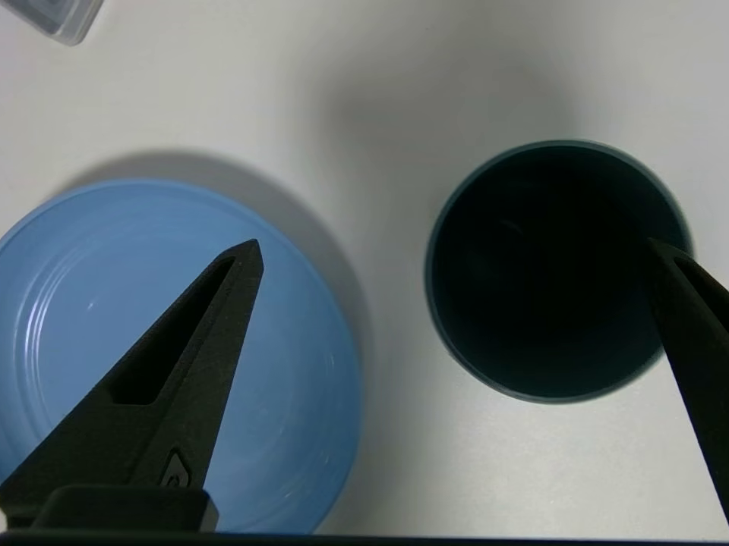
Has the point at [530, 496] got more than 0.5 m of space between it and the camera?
No.

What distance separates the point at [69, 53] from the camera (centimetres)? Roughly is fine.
Approximately 26 cm.

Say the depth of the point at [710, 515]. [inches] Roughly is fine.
The camera is 9 in from the point at [710, 515].

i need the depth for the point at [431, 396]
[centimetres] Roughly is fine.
It's 25 cm away.

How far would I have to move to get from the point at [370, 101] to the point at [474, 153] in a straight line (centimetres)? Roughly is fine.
Around 6 cm, point to point.

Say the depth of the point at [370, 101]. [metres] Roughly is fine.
Approximately 0.24 m.

